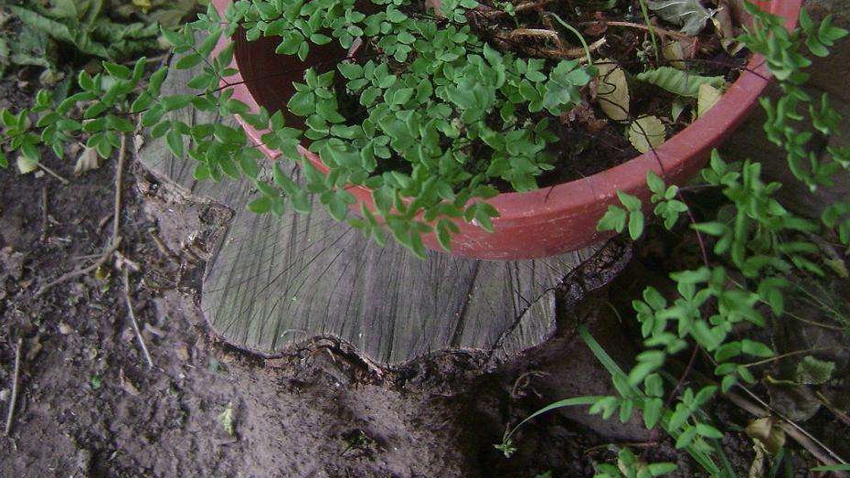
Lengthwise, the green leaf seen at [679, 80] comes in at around 2.1 inches.
